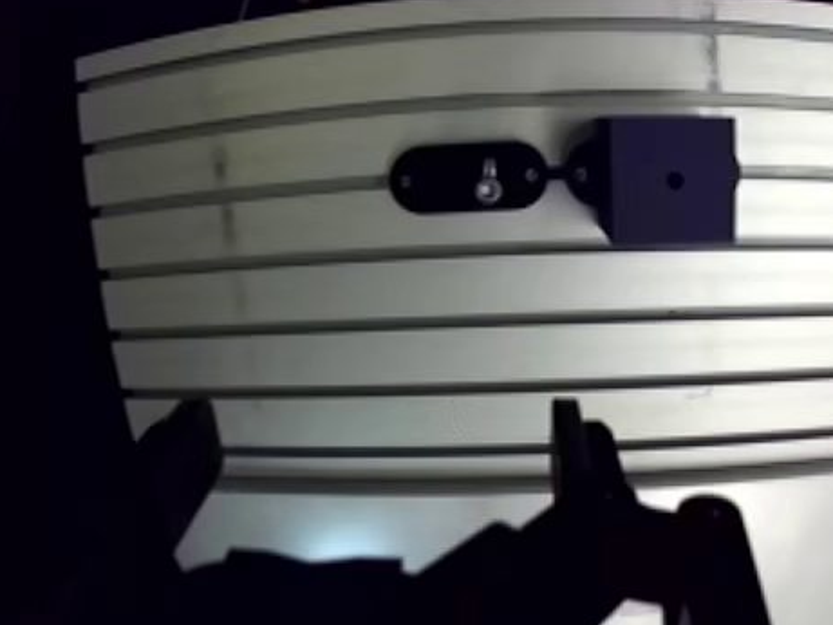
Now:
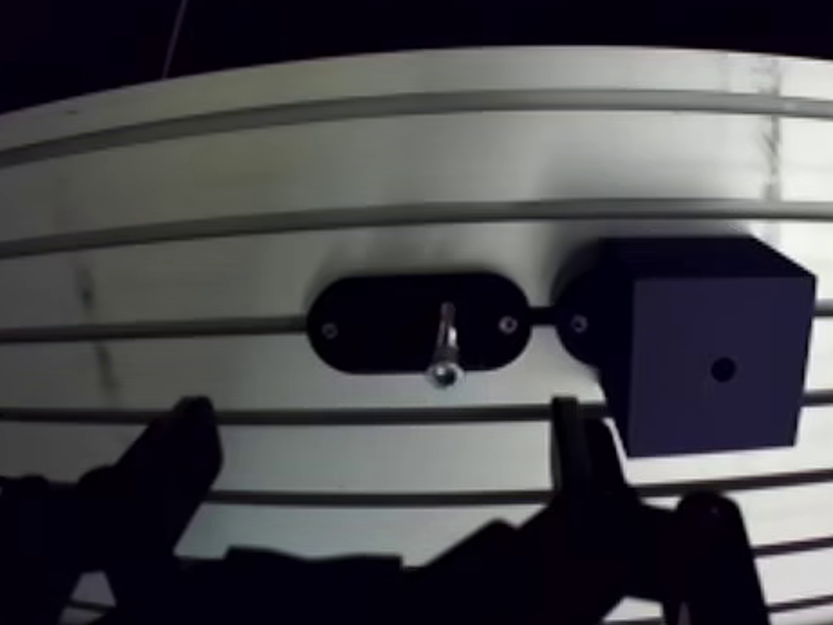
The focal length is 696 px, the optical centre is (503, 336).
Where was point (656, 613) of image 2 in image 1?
[653, 432]
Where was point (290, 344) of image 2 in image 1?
[376, 196]
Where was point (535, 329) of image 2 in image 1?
[551, 181]
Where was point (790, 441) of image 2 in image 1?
[729, 238]
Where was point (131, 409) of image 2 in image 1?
[245, 255]
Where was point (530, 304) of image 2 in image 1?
[547, 164]
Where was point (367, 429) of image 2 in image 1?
[427, 261]
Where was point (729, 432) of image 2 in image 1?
[683, 228]
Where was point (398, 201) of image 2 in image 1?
[454, 93]
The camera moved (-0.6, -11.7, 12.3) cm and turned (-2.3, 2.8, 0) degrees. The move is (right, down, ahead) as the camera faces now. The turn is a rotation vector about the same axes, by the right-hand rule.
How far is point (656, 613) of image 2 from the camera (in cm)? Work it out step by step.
In image 1: (653, 432)
Lens distortion: too large to triangulate
Depth ≈ 39.1 cm
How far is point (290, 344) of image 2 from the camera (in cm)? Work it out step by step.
In image 1: (376, 196)
Lens distortion: too large to triangulate
Depth ≈ 32.8 cm
